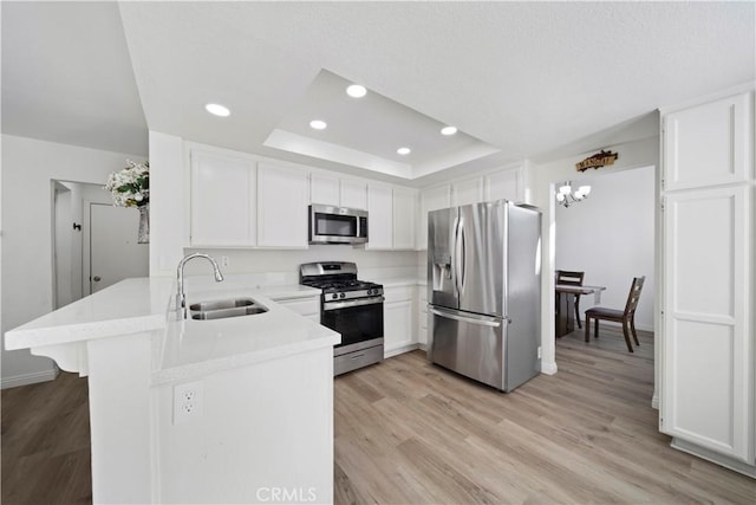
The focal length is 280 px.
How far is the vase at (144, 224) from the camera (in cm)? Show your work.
Opposite edges: (143, 205), (143, 244)
Real span ≈ 31.5 cm
Span in pixels = 244 - 205 = 39 px
Distance = focal length × real span / span in pixels = 280 × 31.5 / 39 = 226.2 cm
